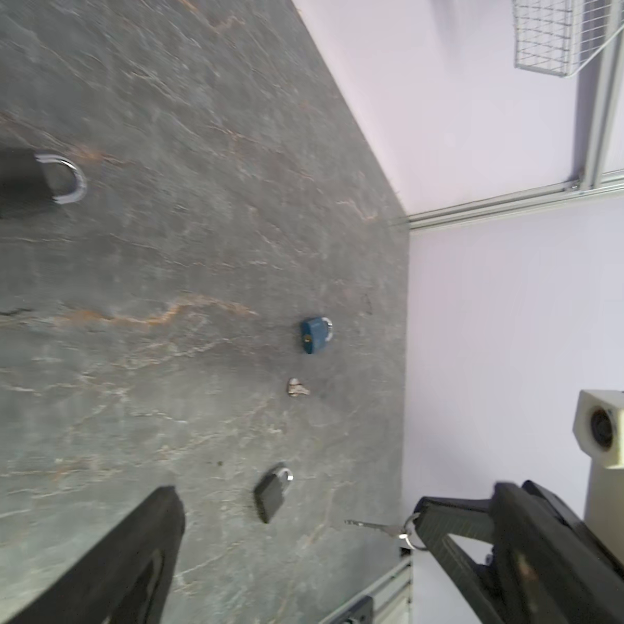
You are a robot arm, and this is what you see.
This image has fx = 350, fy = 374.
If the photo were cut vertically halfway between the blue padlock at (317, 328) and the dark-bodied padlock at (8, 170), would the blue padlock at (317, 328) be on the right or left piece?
right
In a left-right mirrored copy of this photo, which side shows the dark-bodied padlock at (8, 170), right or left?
right
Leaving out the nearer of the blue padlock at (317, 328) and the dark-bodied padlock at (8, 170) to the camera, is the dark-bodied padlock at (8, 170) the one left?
no
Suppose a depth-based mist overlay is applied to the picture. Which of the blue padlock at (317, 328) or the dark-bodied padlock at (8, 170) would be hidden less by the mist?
the dark-bodied padlock
